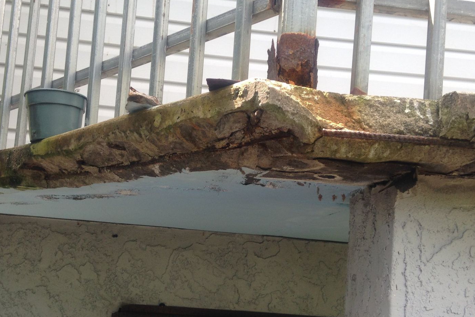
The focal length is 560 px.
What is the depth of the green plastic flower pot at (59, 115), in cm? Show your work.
Edge pixels: (26, 104), (86, 104)
Physical size ≈ 22.0 cm
Size in pixels = 86 - 26 = 60 px
Distance = focal length × physical size / size in pixels = 560 × 22.0 / 60 = 205.3 cm
